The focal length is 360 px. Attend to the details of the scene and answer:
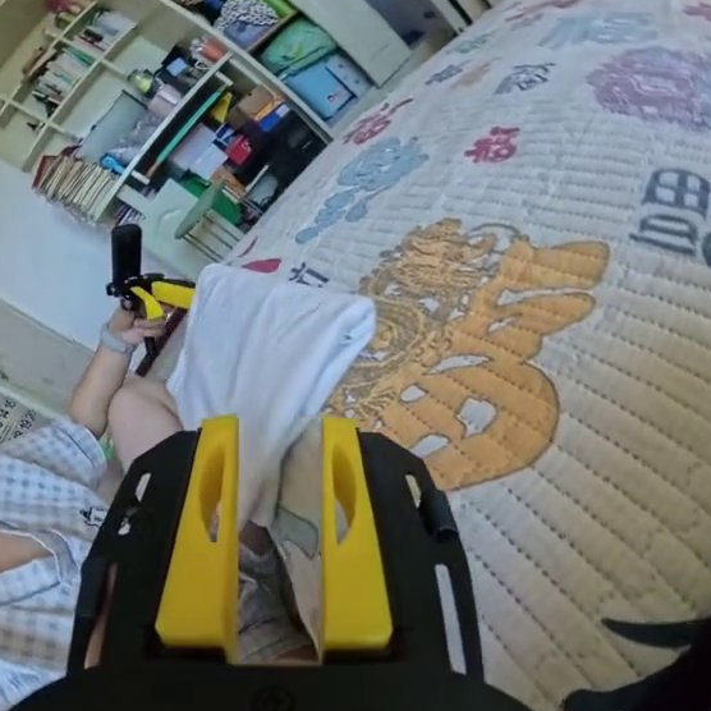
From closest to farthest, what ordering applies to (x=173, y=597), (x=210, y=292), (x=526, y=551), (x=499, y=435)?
(x=173, y=597)
(x=526, y=551)
(x=499, y=435)
(x=210, y=292)

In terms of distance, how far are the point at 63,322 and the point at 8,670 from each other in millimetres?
2644

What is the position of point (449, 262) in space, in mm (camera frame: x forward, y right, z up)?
(239, 63, 62)

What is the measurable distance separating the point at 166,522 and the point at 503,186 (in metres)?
0.28

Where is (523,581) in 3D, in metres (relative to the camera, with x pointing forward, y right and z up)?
(0.110, 0.066, -0.077)

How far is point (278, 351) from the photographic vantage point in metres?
0.23

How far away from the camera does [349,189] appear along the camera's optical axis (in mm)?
415

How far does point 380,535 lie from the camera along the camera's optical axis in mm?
74

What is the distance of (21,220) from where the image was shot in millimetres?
1694

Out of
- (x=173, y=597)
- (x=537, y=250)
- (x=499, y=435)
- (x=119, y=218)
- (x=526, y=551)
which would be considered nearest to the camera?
(x=173, y=597)

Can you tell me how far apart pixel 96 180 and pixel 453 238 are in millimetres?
2143

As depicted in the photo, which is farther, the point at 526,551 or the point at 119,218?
the point at 119,218

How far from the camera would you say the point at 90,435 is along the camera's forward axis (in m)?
0.52

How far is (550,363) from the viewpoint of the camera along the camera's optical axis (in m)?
0.16

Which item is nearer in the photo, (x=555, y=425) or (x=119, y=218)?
(x=555, y=425)

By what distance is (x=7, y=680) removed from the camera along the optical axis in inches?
5.26

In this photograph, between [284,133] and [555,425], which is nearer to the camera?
[555,425]

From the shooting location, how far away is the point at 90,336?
85.90 inches

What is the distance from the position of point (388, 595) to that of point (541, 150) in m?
0.30

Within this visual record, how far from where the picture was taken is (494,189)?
25.0 cm

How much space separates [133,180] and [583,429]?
228.3 centimetres

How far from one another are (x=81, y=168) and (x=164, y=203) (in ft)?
1.73

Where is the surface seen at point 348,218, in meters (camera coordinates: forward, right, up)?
(0.372, -0.003, 0.144)
